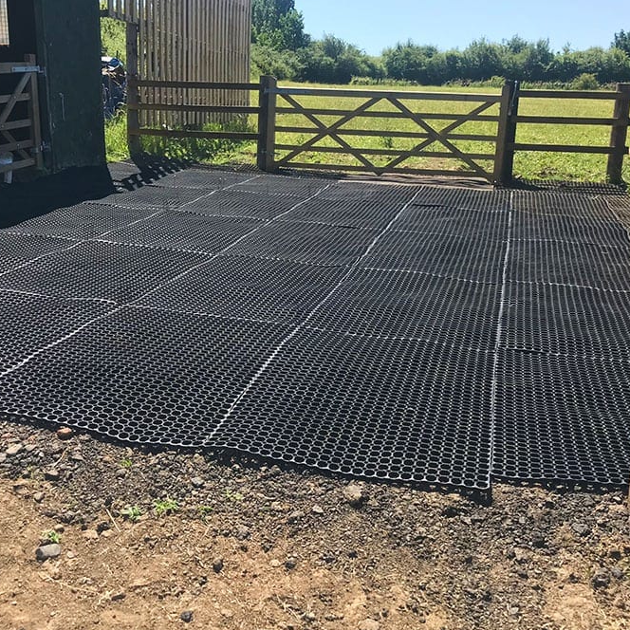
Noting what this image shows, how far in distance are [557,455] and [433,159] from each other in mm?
11128

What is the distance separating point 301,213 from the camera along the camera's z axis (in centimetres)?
840

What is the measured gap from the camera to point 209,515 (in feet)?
9.30

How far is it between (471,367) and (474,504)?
1349mm

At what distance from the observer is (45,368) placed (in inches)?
156

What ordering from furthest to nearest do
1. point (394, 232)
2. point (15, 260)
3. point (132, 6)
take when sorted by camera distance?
point (132, 6) → point (394, 232) → point (15, 260)

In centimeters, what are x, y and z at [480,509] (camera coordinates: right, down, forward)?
(63, 74, 292)

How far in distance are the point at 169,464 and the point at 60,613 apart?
91 centimetres

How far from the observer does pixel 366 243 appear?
714 cm

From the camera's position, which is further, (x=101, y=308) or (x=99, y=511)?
(x=101, y=308)

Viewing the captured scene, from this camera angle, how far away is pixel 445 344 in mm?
4540

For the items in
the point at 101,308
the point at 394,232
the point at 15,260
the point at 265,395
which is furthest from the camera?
the point at 394,232

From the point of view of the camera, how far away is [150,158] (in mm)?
12296

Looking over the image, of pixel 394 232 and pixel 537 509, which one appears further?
pixel 394 232

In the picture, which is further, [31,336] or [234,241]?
[234,241]

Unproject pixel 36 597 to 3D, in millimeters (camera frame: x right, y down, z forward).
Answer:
(-879, 891, 2364)

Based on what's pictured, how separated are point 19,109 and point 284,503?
1033cm

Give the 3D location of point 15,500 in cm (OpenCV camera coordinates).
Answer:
(-115, 71, 288)

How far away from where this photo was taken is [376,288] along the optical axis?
5.68 m

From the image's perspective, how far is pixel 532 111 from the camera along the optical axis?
104 ft

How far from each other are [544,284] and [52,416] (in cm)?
392

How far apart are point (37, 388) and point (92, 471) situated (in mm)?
847

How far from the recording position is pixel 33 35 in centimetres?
1093
